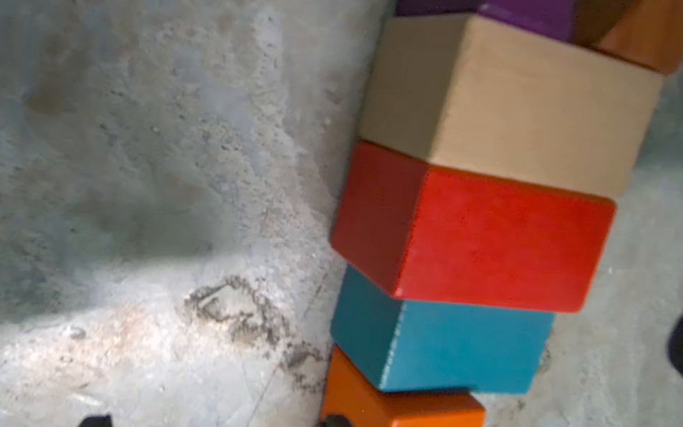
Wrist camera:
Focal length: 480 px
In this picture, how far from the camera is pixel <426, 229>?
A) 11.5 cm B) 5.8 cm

A

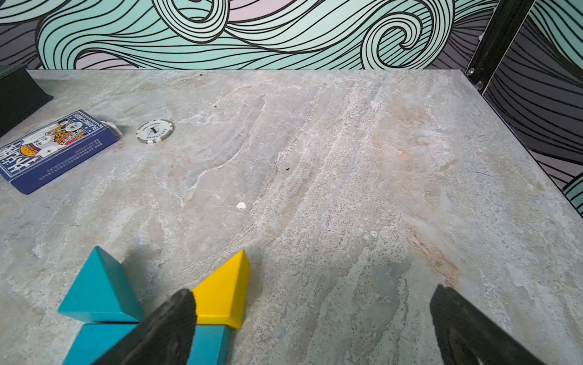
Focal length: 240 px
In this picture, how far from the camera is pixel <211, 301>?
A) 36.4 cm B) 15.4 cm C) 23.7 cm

B

